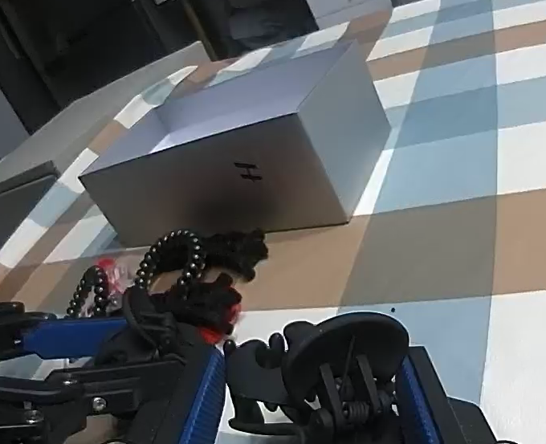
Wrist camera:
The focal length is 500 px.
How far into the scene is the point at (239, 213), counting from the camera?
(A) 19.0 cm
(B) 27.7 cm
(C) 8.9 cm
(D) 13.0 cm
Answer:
B
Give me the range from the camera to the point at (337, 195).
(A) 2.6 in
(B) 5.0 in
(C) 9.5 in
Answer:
C
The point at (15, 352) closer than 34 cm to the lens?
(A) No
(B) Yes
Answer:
B
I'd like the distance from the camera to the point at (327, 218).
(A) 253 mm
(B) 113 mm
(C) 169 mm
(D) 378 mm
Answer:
A
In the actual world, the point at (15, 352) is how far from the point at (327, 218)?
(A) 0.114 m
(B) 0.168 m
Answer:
B
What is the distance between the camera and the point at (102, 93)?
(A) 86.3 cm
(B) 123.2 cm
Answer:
A
